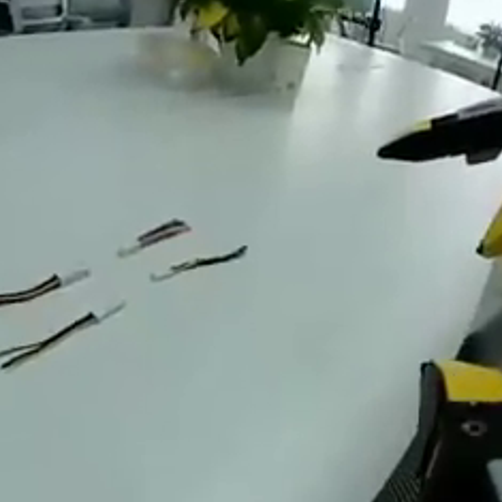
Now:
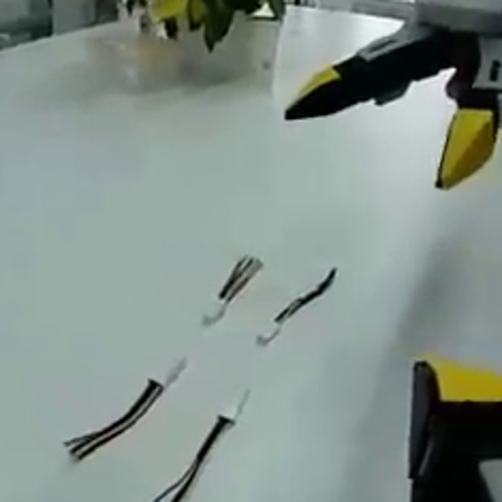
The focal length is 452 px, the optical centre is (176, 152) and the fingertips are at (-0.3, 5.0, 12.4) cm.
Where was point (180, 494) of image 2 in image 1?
[32, 352]
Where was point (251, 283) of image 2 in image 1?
[172, 238]
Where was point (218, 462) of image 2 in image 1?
[74, 343]
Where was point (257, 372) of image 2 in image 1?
[138, 296]
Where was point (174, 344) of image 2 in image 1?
[87, 260]
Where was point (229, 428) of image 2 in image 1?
[93, 323]
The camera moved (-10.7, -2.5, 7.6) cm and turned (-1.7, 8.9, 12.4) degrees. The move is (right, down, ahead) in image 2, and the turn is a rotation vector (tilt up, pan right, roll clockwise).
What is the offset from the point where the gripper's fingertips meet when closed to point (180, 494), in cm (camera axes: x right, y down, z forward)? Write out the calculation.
Match in image 1: (32, 352)
Lens distortion: too large to triangulate
Depth ≈ 17.7 cm
Right of the camera ≈ 0.2 cm
Down from the camera ≈ 17.0 cm
Offset = (right, down, depth) − fingertips = (0.2, 17.0, 17.7) − (-0.3, 5.0, 12.4) = (0.5, 12.0, 5.3) cm
Between the fingers? no
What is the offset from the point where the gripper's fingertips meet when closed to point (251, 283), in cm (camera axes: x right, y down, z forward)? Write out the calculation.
Match in image 1: (172, 238)
Lens distortion: small
With the camera's turn undone = (172, 238) rotated by (1.7, -8.9, -12.4) degrees = (119, 232)
Shift in x = 119 − 251 = -132 px
Pixels from centre = 119 − 176 = -57 px
Depth = (focal length × move right − pixels from centre × move ahead) ÷ shift = (452 × (-10.7) − (-57) × 7.6) ÷ (-132) = (-4836.4 − (-433.2)) ÷ (-132) = -4403.2 ÷ (-132) = 33.4 cm
Right of the camera ≈ 5.8 cm
Down from the camera ≈ 10.0 cm
Offset = (right, down, depth) − fingertips = (5.8, 10.0, 33.4) − (-0.3, 5.0, 12.4) = (6.1, 5.0, 21.0) cm
Between the fingers? no
